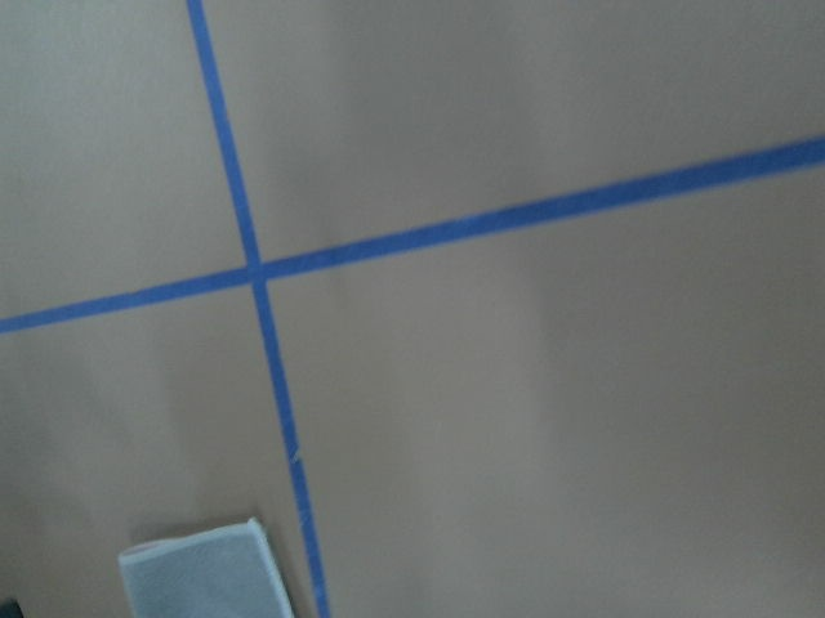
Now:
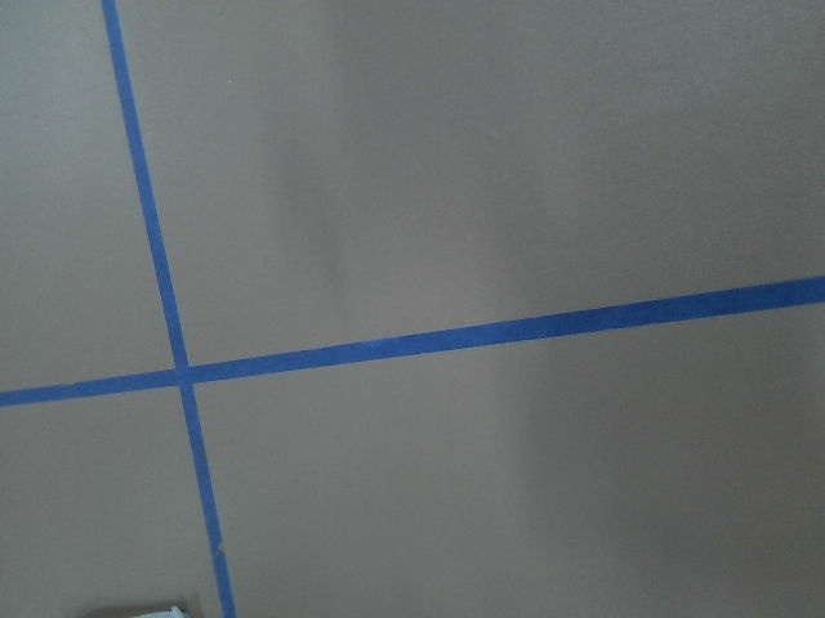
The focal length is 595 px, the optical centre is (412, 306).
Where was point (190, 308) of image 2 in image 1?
[262, 204]
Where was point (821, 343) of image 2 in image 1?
out of view
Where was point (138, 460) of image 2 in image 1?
[210, 366]
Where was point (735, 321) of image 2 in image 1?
out of view
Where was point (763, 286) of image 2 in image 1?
out of view
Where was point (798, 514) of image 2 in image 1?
out of view
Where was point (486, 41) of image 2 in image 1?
out of view
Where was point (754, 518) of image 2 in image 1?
out of view
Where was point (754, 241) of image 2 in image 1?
out of view
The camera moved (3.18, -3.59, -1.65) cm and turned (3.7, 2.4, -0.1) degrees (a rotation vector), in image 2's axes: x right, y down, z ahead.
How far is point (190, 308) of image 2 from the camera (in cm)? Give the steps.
Same point in image 1: (262, 204)
Lens distortion: small
Without the rotation = (262, 204) rotated by (-3.7, -2.4, 0.1) degrees = (237, 242)
Shift in y = 242 - 308 = -66 px
Pixels from centre = 242 - 306 = -64 px
Depth = (focal length · move down - pixels from centre · move ahead) / shift = (595 · (-3.59) - (-64) · (-1.65)) / (-66) = (-2136.05 - 105.6) / (-66) = -2241.65 / (-66) = 34.0 cm
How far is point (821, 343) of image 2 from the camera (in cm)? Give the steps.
Same point in image 1: out of view, so can't triangulate
Depth by eye ≈ 22.8 cm
